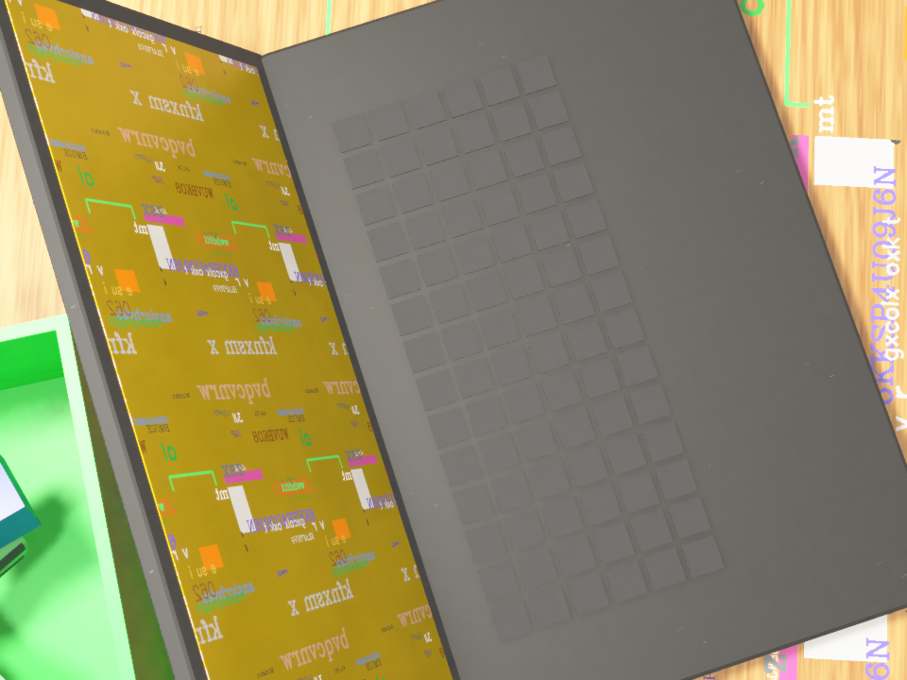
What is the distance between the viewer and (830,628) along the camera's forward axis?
2.537 ft

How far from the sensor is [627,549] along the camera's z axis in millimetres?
778

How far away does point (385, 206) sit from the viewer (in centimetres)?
80.2

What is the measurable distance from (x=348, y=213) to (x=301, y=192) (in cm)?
2.5

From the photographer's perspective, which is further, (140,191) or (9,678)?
(9,678)

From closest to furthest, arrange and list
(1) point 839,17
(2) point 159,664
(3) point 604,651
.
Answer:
(2) point 159,664 → (3) point 604,651 → (1) point 839,17

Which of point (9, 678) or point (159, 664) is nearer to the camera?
point (159, 664)

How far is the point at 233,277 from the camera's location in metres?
0.706

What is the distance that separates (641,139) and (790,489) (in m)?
0.184

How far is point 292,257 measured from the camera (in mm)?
765

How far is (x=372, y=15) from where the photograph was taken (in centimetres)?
82.9

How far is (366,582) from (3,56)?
26.9 cm

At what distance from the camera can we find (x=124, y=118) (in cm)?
66.9

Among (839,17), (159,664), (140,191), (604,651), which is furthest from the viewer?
(839,17)

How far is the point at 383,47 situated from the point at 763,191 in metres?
0.199

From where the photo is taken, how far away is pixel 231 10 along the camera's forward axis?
829mm

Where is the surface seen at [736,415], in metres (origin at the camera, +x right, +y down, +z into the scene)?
(0.135, 0.036, 0.788)

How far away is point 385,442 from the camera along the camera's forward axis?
0.786 metres

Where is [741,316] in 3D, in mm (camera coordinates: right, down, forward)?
(138, -11, 795)

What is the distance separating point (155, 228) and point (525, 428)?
0.710 feet

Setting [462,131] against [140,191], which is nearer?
[140,191]

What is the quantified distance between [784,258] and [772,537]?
13.5cm

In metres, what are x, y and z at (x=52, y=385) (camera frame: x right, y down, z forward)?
(-0.194, 0.022, 0.799)
